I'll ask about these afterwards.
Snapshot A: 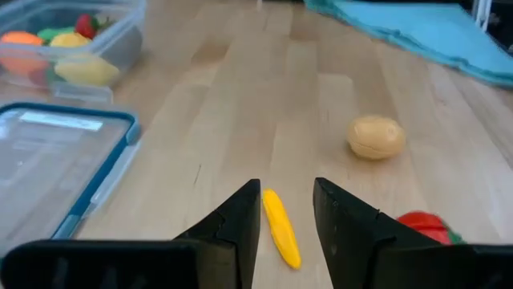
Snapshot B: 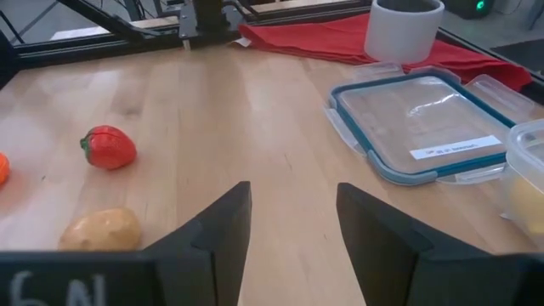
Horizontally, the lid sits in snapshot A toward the left.
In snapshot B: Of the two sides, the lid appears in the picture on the right.
